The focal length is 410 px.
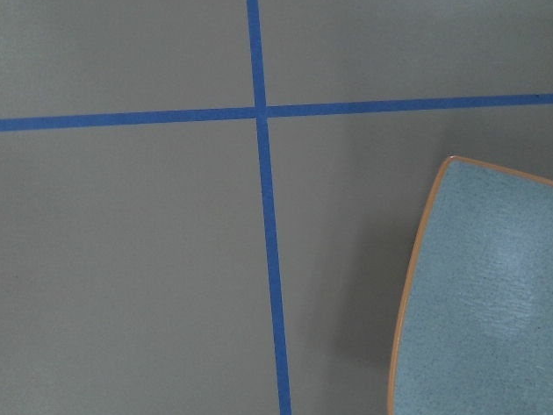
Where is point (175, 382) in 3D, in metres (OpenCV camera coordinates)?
(-0.085, 0.147, 0.342)

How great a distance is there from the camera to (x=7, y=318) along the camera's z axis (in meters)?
0.33

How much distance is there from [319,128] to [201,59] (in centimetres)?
11.8

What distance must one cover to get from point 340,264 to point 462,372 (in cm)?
12.9

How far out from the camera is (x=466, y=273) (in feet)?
1.10

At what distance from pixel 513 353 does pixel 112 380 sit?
335 mm

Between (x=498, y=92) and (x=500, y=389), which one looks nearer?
(x=500, y=389)

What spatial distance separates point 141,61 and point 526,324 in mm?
394

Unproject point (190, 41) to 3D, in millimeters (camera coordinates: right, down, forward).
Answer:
(-74, -143, 352)

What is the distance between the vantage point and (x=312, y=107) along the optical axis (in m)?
0.36

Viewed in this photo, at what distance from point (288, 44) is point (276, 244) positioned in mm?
178

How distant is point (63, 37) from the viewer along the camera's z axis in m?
0.34

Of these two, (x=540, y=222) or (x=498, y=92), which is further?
(x=498, y=92)

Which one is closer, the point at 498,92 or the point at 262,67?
the point at 262,67

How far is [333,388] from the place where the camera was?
359 millimetres

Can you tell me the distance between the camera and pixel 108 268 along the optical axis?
1.110 ft

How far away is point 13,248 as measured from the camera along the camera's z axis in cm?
33.0

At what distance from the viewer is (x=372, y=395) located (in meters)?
0.36

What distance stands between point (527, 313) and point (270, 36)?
325mm

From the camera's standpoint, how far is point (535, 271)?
13.32 inches

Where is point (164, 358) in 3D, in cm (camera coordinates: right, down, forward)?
(-9.4, 12.7, 34.2)
